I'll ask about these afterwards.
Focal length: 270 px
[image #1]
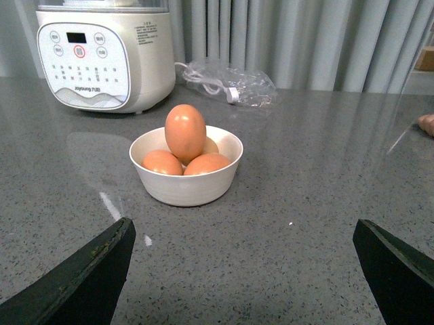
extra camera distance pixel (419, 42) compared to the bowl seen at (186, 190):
13.7 inches
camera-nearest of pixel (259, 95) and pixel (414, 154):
pixel (414, 154)
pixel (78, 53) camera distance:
16.2 inches
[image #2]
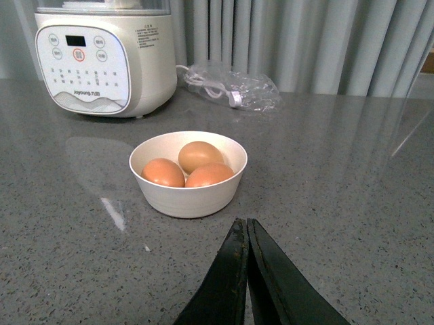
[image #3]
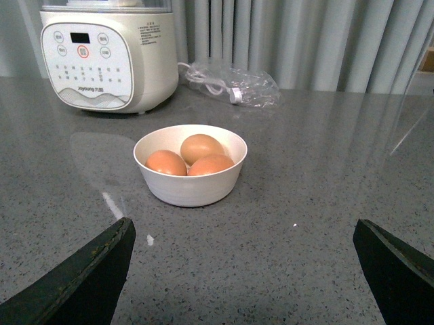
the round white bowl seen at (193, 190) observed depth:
9.8 inches
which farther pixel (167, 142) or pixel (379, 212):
pixel (167, 142)
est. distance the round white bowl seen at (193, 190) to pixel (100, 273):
6.8 inches
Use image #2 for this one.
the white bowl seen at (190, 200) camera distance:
9.3 inches
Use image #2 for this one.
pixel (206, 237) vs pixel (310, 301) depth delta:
7.2 inches
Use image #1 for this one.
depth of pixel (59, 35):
15.8 inches
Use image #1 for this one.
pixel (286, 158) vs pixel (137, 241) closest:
pixel (137, 241)
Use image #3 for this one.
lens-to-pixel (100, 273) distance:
3.0 inches
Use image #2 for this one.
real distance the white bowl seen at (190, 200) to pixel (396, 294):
6.9 inches
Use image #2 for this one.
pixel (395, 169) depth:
14.0 inches
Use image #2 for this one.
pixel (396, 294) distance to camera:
7.8 inches
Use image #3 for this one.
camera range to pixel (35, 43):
27.0 inches
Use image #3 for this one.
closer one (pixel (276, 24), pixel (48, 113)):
pixel (48, 113)
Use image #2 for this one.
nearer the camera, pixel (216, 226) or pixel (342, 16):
pixel (216, 226)
